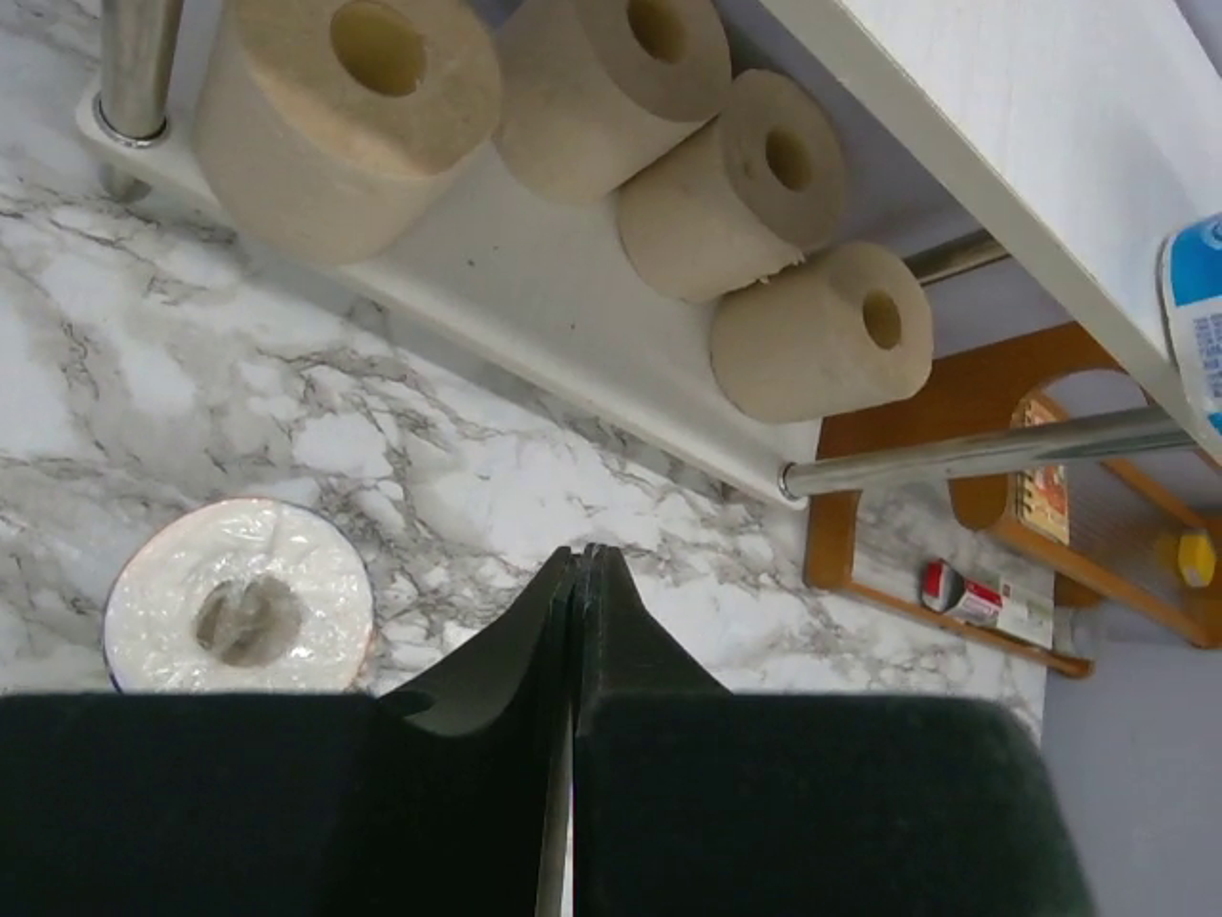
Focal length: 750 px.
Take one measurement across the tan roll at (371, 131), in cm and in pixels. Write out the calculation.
True span: about 13.9 cm
Edges: (195, 131), (491, 131)
Span in pixels = 491 - 195 = 296 px
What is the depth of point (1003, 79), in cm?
24.0
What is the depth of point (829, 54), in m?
0.206
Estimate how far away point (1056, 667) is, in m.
0.882
